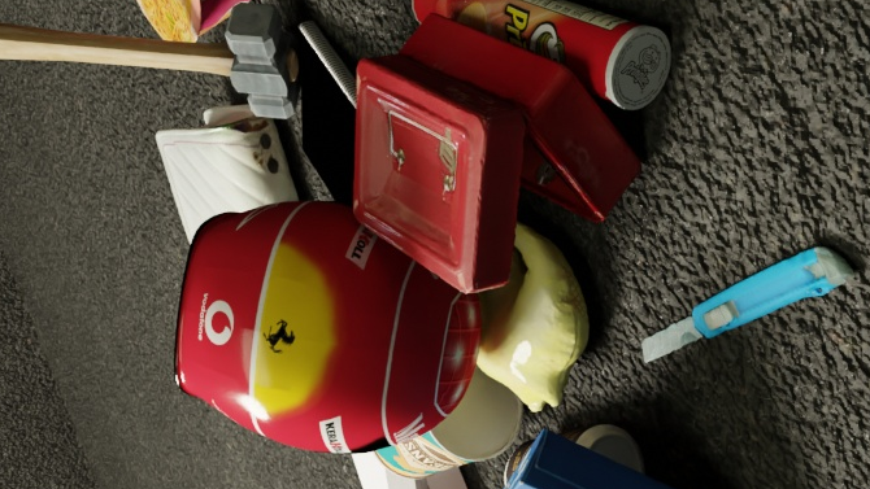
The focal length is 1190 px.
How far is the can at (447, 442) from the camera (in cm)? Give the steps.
Opposite edges: (398, 475), (506, 388)
Physical size ≈ 13.2 cm
Size in pixels = sqrt((506 - 398)^2 + (475 - 388)^2) = 139 px
Distance from the camera = focal length * physical size / size in pixels = 1190 * 13.2 / 139 = 113.0 cm
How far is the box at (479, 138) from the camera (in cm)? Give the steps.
Opposite edges: (355, 217), (575, 76)
Physical size ≈ 18.0 cm
Size in pixels = sqrt((575 - 355)^2 + (217 - 76)^2) = 261 px
Distance from the camera = focal length * physical size / size in pixels = 1190 * 18.0 / 261 = 82.1 cm
